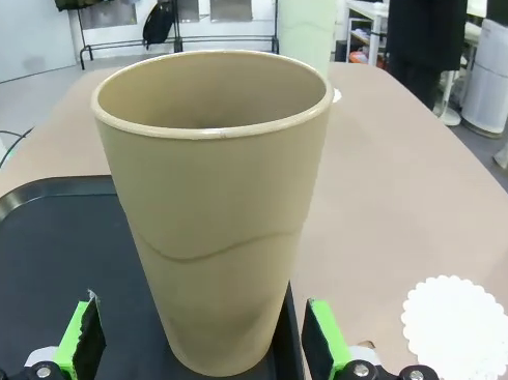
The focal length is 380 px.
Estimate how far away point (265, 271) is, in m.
0.141
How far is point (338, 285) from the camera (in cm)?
25.3
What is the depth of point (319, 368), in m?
0.109
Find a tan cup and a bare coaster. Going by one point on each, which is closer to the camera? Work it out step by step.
Tan cup: at (215, 227), depth: about 11.7 cm
Bare coaster: at (458, 330), depth: about 20.7 cm
Compare the depths: 11.7 < 20.7
Answer: tan cup
